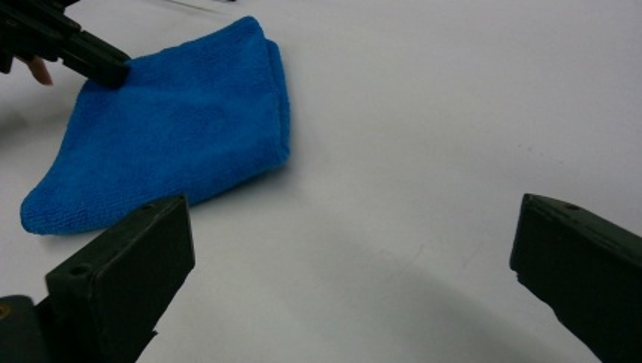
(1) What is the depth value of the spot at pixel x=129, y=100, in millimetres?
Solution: 249
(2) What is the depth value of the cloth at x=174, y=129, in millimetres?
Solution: 221
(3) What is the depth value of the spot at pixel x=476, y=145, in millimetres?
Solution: 175
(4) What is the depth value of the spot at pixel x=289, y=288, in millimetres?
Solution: 146
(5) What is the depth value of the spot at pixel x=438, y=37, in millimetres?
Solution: 244
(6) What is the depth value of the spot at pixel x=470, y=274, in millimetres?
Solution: 134
